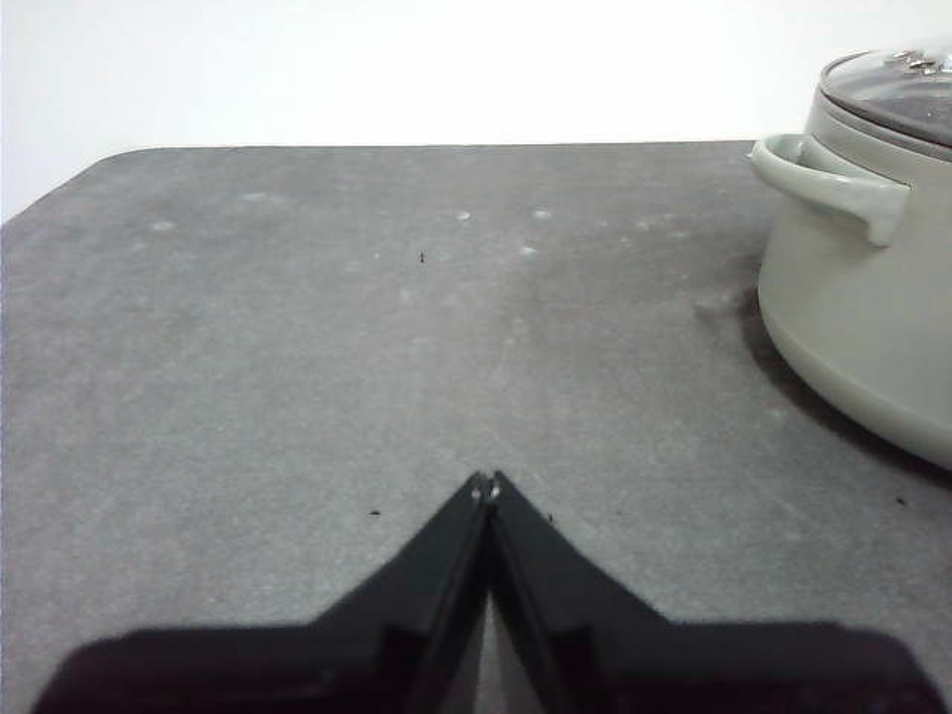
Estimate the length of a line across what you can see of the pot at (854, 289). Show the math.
Real span: about 17.7 cm
Edges: (851, 57), (851, 415)
Apparent span = 415 - 57 = 358 px
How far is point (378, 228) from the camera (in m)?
0.523
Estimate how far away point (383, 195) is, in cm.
58.4
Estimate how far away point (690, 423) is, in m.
0.325
